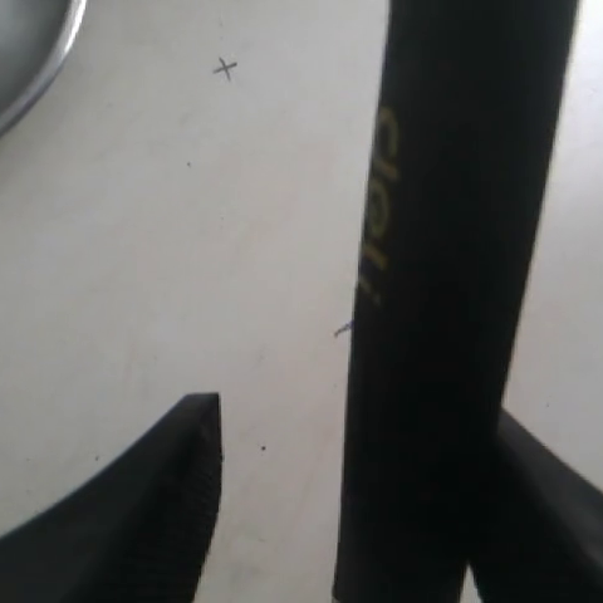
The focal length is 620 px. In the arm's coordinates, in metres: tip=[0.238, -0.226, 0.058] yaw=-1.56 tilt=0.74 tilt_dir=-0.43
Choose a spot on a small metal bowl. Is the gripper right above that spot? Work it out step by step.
Small metal bowl: pixel (1, 49)
Spot straight below the gripper: (245, 447)
Offset right in the picture: about -0.084 m
Offset up in the picture: about 0.121 m
Picture right, in the arm's axes = (cos(yaw), sin(yaw)) = (cos(-1.56), sin(-1.56)) = (0.011, -1.000)
Picture up, in the arm's axes = (-sin(yaw), cos(yaw)) = (1.000, 0.011)
Move = offset right * picture right + offset up * picture up = -0.084 * (0.011, -1.000) + 0.121 * (1.000, 0.011) = (0.120, 0.085) m
Goal = tip + move = (0.238, -0.226) + (0.120, 0.085) = (0.358, -0.141) m
Length of the move = sqrt(0.120^2 + 0.085^2) = 0.147 m
Lined up (within 0.02 m)? 0.147 >= 0.02, so no
